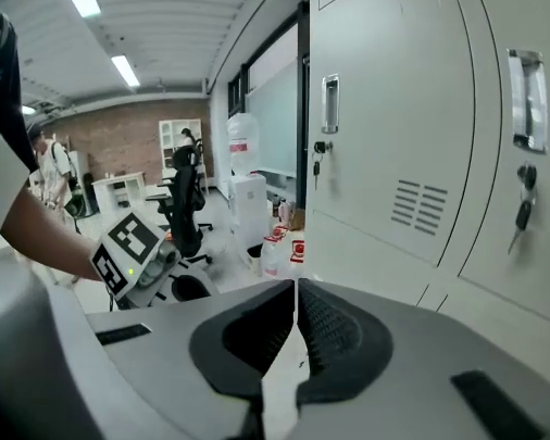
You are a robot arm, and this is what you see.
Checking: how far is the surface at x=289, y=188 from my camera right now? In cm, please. 187.4 cm
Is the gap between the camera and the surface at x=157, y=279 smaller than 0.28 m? yes
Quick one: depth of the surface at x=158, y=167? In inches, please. 150.2 in
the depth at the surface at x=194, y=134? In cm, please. 387.4 cm
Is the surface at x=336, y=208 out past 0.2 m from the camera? yes
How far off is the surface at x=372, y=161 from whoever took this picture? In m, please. 0.223 m
